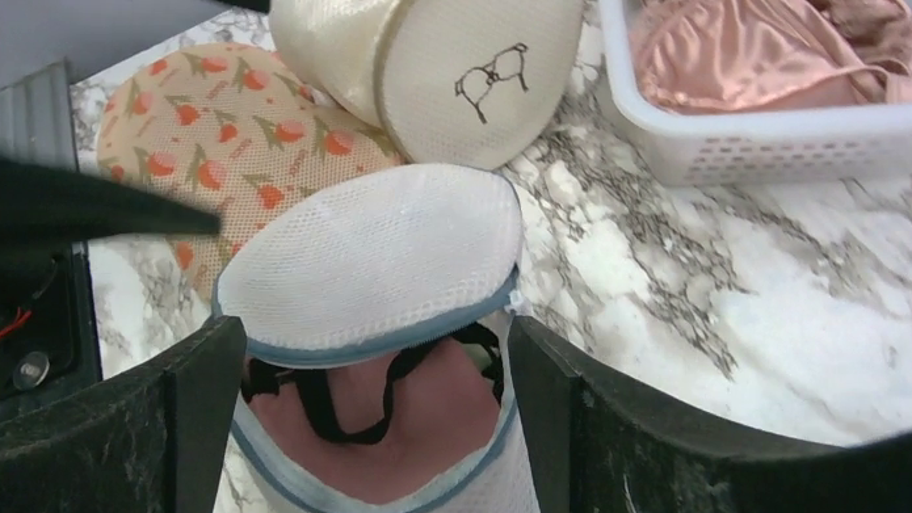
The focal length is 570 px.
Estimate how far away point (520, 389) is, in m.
0.135
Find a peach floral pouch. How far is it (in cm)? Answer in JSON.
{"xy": [219, 134], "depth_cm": 45.3}
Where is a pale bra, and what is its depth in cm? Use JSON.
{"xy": [786, 34], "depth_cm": 35.9}
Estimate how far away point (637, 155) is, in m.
0.407
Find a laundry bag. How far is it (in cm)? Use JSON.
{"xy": [428, 22], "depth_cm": 33.9}
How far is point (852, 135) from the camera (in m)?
0.268
